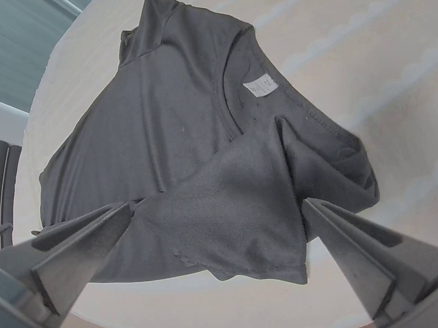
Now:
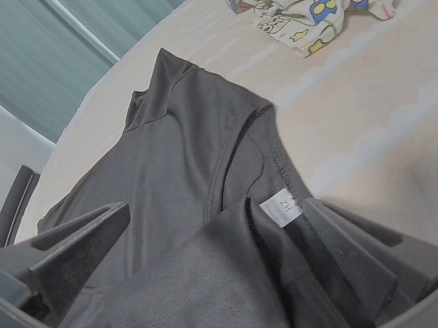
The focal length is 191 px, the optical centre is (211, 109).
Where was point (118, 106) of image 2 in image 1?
[102, 49]
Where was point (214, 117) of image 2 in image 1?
[208, 38]
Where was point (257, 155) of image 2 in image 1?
[244, 58]
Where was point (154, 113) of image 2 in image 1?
[148, 45]
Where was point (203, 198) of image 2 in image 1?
[209, 91]
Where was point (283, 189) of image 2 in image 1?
[264, 74]
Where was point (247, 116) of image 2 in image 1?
[235, 35]
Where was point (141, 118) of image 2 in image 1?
[136, 51]
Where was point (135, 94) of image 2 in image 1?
[124, 33]
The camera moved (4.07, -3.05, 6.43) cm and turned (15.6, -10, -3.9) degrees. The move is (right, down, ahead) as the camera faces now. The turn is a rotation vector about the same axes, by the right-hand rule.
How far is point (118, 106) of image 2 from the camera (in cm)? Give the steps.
In image 1: (102, 49)
Lens distortion: too large to triangulate
Depth by eye ≈ 47.9 cm
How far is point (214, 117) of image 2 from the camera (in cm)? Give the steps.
In image 1: (208, 38)
Lens distortion: small
Without the rotation = (208, 38) rotated by (-15.6, 10, 3.9) degrees = (244, 94)
Disparity in x = 244 - 214 = 30 px
Pixels from centre = 244 - 211 = 33 px
Depth = (focal length * move right - pixels from centre * move ahead) / disparity = (191 * 4.07 - 33 * 6.43) / 30 = (777.37 - 212.19) / 30 = 565.18 / 30 = 18.8 cm
